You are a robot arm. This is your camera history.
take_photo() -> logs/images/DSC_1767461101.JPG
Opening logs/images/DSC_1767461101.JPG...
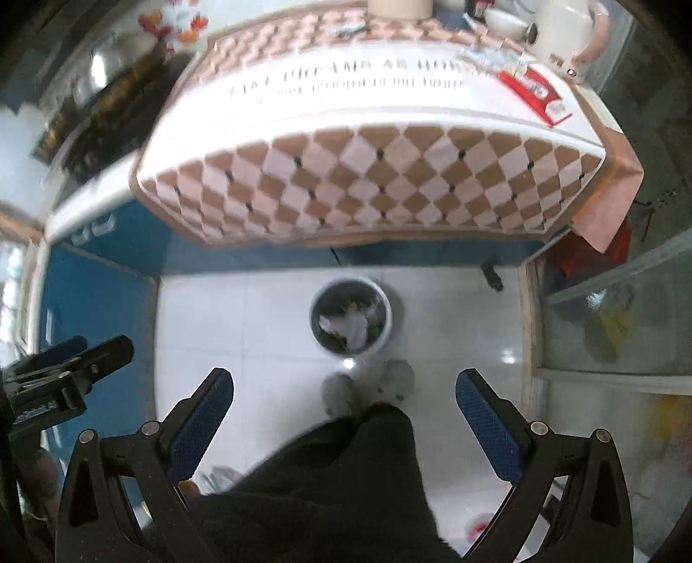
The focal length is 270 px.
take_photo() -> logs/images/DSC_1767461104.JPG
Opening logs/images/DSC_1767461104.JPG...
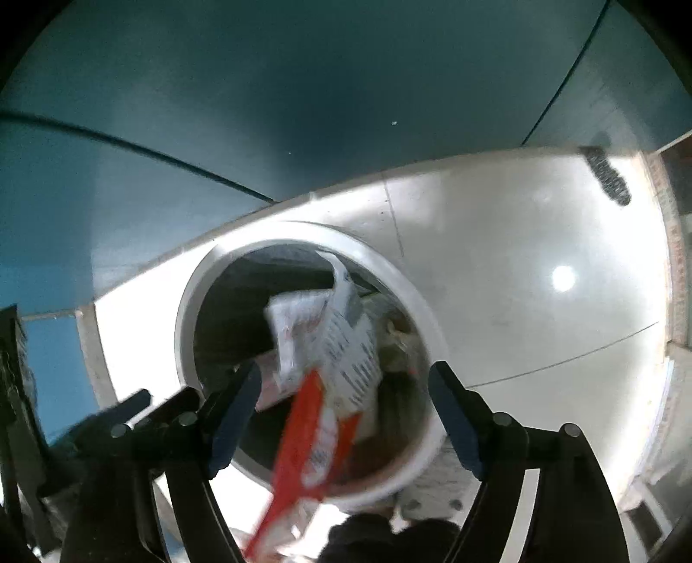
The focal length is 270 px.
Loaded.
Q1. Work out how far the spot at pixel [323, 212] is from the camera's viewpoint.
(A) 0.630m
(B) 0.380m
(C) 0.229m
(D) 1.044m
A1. B

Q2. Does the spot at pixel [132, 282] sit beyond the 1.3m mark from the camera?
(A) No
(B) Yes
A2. A

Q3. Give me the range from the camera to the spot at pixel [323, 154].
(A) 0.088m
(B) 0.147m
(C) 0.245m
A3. C

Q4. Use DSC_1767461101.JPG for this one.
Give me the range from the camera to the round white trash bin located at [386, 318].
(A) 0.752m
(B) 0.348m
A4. A

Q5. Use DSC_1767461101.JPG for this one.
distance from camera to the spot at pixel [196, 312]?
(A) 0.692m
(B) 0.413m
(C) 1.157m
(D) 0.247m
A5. C

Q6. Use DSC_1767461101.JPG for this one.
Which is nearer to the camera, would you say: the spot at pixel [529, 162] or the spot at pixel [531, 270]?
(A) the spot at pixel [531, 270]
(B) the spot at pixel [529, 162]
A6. B

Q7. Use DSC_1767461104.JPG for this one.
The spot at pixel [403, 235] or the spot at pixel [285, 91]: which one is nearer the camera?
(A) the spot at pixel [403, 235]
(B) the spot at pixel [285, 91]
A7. B

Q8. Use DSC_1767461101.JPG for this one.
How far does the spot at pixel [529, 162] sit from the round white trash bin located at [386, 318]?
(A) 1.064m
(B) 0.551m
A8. B

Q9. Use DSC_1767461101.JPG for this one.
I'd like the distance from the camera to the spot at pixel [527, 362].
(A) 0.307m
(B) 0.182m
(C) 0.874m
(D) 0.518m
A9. C

